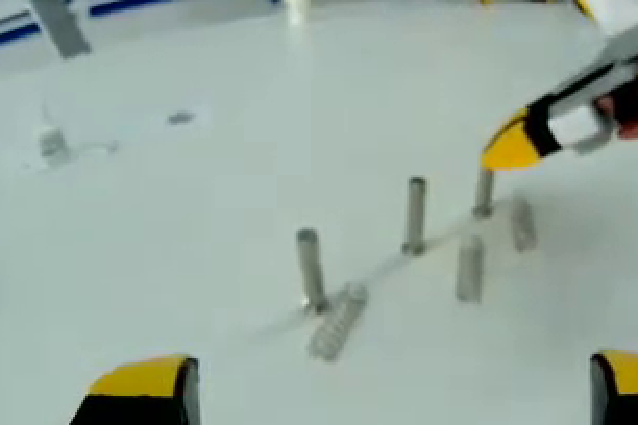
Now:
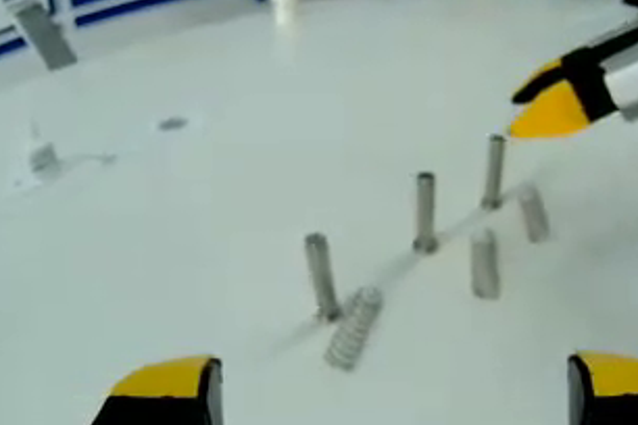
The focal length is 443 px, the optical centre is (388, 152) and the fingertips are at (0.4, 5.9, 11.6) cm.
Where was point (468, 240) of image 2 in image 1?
[456, 245]
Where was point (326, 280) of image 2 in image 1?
[315, 273]
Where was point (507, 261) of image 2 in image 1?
[492, 267]
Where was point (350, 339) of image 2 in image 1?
[335, 331]
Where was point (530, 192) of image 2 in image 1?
[519, 203]
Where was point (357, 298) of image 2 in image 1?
[344, 294]
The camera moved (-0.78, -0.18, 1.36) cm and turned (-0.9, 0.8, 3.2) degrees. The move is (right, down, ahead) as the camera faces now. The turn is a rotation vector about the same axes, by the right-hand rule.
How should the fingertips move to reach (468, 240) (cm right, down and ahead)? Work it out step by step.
In image 1: (456, 245)
Lens distortion: small
With the camera's turn undone = (456, 245) rotated by (0.9, -0.8, -3.2) degrees = (454, 234)
Parallax in x = 454 - 468 = -14 px
Pixels from centre = 454 - 388 = 66 px
Depth = (focal length * move right - pixels from centre * move ahead) / parallax = (443 * (-0.78) - 66 * 1.36) / (-14) = (-345.54 - 89.76) / (-14) = -435.3 / (-14) = 31.1 cm
Right of the camera ~ 5.8 cm
Down from the camera ~ 6.3 cm
From the fingertips = (right, down, depth) - fingertips = (5.8, 6.3, 31.1) - (0.4, 5.9, 11.6) = (5.4, 0.4, 19.5) cm
If I closed now, would that point be between the fingertips? no
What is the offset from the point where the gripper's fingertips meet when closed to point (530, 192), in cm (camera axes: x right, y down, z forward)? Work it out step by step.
In image 1: (519, 203)
Lens distortion: too large to triangulate
Estimated depth ~ 33.6 cm
Right of the camera ~ 11.2 cm
Down from the camera ~ 3.2 cm
From the fingertips = (right, down, depth) - fingertips = (11.2, 3.2, 33.6) - (0.4, 5.9, 11.6) = (10.8, -2.7, 22.0) cm
If I closed now, would that point be between the fingertips? no
